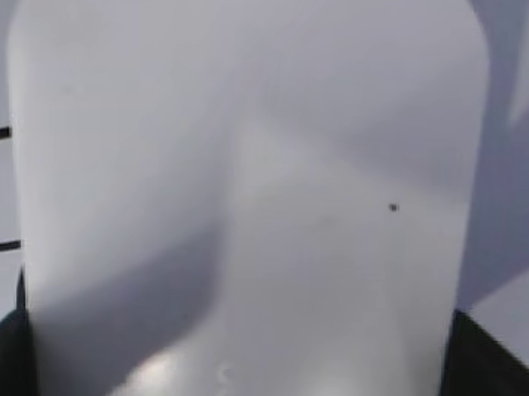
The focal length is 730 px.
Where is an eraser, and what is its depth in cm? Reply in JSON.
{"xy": [243, 212], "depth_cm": 10.4}
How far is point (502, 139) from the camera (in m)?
0.130
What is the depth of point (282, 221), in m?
0.104
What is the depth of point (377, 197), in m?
0.101
